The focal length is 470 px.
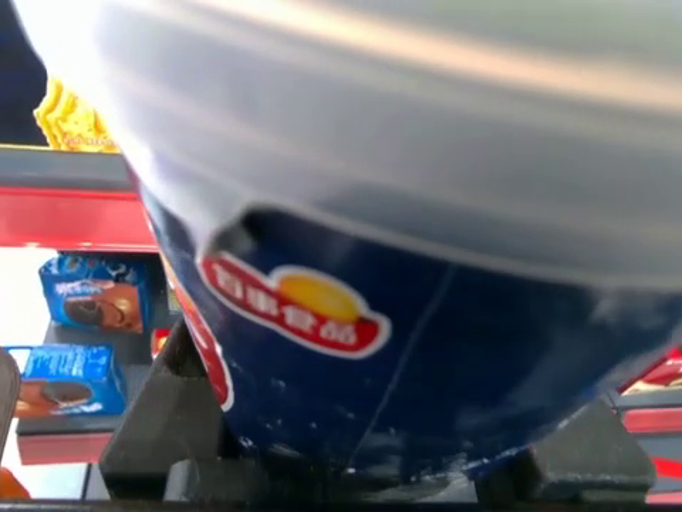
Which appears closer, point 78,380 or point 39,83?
point 39,83

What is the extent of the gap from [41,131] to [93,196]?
56 mm

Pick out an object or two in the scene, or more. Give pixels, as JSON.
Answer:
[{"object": "dark blue container", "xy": [424, 342]}]

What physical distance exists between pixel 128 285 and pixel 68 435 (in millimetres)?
198

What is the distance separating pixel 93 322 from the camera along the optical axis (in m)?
0.627

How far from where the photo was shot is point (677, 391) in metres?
0.813

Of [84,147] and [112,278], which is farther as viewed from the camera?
[112,278]

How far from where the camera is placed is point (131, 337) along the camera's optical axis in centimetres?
63.9

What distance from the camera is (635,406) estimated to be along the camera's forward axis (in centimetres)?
78.4

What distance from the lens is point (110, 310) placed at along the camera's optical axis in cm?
61.8

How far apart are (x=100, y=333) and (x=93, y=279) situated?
90 mm

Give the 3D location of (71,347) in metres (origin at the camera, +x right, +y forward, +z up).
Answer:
(-0.326, 0.537, -0.111)

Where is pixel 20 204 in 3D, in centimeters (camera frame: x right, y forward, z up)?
(-20.4, 28.1, 3.3)

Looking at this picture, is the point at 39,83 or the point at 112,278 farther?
the point at 112,278

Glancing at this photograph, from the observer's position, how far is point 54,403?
1.770 ft

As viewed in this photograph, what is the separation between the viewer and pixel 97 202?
0.293 m

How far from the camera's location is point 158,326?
64.9 centimetres

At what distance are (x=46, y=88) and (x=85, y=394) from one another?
0.400m
